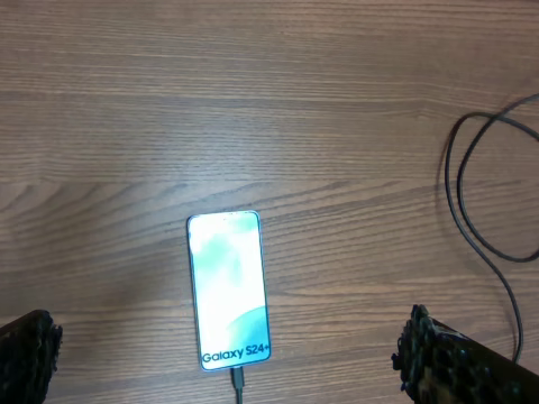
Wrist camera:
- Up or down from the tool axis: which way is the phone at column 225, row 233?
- You'd move down.
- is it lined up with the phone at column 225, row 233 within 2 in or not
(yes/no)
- no
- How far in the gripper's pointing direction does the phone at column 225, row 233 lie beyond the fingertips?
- Looks like 0.254 m.
